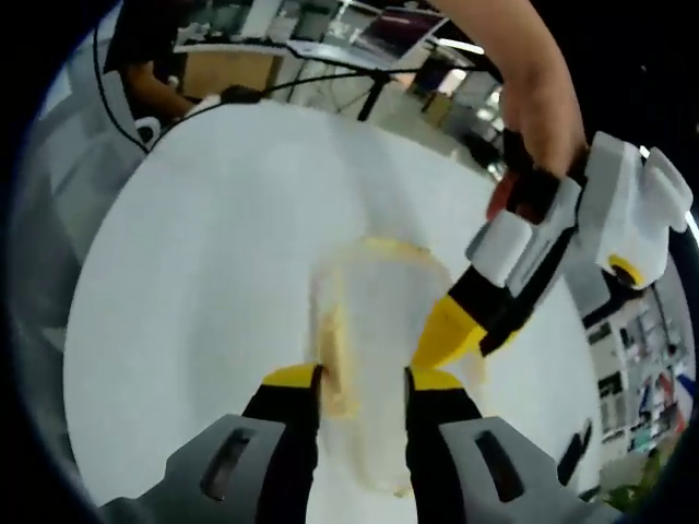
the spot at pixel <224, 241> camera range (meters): 0.199
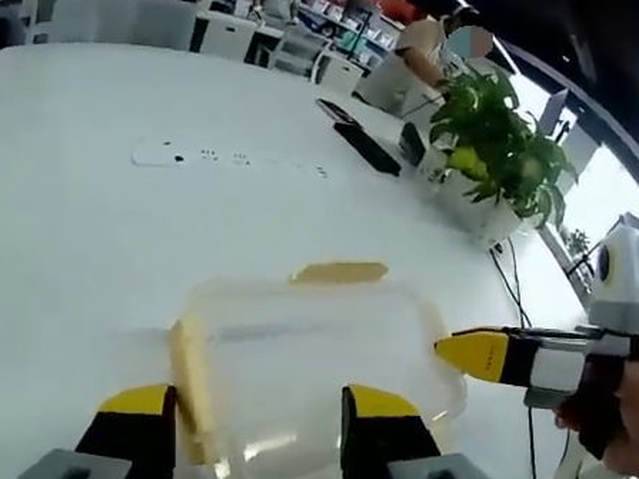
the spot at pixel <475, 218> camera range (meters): 0.585
